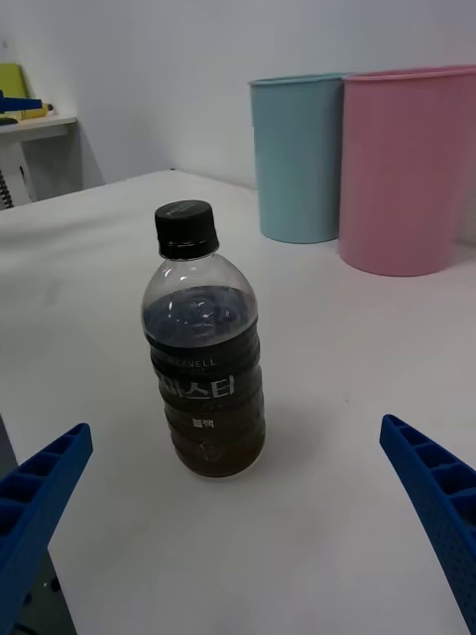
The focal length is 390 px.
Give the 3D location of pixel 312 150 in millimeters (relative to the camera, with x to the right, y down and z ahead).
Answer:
(107, -230, 525)

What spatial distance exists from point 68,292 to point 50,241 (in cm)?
23.0

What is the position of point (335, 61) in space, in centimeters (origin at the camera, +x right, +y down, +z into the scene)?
(15.9, -40.5, 60.2)

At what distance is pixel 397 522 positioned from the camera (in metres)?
0.236

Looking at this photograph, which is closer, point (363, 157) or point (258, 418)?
point (258, 418)

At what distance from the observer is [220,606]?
0.678ft

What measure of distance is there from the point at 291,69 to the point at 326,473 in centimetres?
67.8

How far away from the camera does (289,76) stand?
2.064ft

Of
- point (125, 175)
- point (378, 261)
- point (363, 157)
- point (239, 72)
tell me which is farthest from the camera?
point (125, 175)

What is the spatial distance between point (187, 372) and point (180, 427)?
0.166ft

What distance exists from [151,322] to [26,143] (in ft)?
8.981

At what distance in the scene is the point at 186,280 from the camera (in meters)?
0.202

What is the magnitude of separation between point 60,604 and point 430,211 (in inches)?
19.17

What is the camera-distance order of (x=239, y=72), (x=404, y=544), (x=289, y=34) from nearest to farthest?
1. (x=404, y=544)
2. (x=289, y=34)
3. (x=239, y=72)

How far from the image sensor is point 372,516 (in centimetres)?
24.1

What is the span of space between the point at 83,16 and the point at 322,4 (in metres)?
0.965

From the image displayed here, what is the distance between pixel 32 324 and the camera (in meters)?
0.467

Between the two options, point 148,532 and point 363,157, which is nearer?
point 148,532

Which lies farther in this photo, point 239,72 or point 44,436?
point 239,72

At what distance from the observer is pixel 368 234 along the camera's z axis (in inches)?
19.12

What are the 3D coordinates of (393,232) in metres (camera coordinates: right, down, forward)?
(0.191, -0.105, 0.466)

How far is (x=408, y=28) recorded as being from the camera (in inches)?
19.85

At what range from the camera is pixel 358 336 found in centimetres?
39.6
